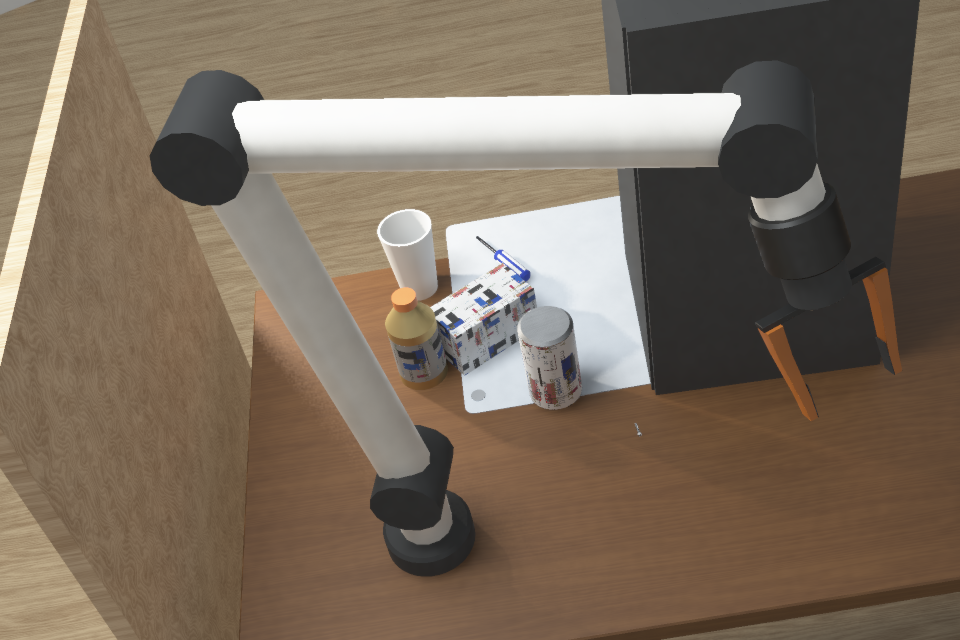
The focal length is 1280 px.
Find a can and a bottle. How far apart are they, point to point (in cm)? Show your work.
Can: pixel (550, 357), depth ≈ 148.8 cm
Bottle: pixel (415, 341), depth ≈ 155.4 cm
Gap in the image plane ≈ 16.2 cm
Depth gap = 155.4 − 148.8 = 6.6 cm
Total distance = √(gap in the image plane² + depth gap²) = √(16.2² + 6.6²) = 17.5 cm
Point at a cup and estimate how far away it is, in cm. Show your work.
Position in the image: (410, 250)
Opposite edges: (387, 257), (433, 252)
Apparent size = √((433 − 387)² + (257 − 252)²) = 46 px
True size ≈ 6.0 cm
Distance from the camera = focal length × true size / apparent size = 1280 × 6.0 / 46 = 167.0 cm
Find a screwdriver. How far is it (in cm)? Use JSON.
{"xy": [508, 261], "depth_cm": 173.1}
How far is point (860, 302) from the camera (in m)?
1.46
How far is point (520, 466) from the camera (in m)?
1.51
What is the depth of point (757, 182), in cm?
103.2
